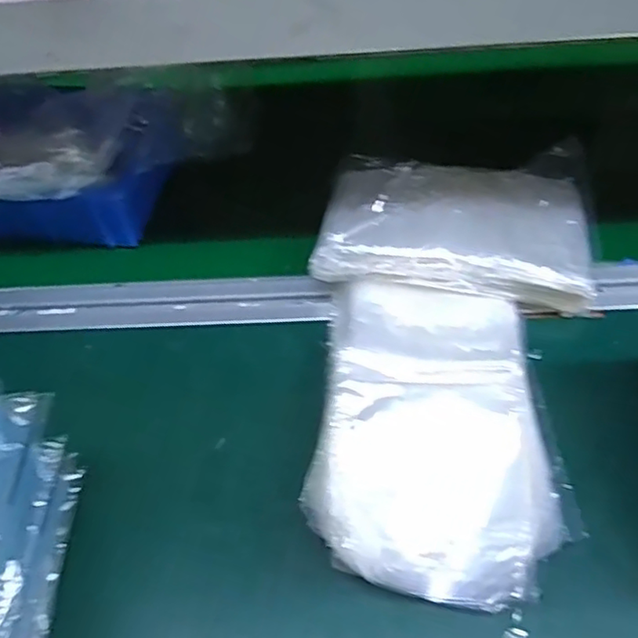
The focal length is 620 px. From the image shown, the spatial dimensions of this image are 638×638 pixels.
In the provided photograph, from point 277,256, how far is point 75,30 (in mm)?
240

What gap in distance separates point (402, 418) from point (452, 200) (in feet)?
0.565

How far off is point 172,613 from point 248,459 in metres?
0.092

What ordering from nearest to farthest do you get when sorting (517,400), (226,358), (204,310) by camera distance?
(517,400) → (226,358) → (204,310)

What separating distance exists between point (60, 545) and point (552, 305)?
1.101 ft

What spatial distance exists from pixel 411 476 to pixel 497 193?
0.222m

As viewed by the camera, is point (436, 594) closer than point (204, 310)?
Yes

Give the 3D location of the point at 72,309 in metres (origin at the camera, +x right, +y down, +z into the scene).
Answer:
(-0.187, -0.007, 0.473)

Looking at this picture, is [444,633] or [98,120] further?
[98,120]

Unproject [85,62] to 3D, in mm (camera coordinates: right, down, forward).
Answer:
(-123, -134, 327)

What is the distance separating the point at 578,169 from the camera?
466 millimetres

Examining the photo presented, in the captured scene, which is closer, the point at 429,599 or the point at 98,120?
the point at 429,599

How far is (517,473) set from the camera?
13.55 inches

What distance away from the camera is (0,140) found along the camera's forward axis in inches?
16.89

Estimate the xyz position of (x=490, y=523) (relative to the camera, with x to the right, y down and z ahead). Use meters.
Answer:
(0.091, 0.108, 0.331)

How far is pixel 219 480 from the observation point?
36.7cm

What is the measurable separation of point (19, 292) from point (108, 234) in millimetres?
81

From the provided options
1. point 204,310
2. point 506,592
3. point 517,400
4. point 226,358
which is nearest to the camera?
point 506,592

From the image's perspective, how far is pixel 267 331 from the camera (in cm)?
43.0

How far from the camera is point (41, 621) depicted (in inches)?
12.39

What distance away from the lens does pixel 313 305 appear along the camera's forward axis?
17.68 inches

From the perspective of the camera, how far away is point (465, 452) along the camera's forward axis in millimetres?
350

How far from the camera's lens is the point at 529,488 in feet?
1.117
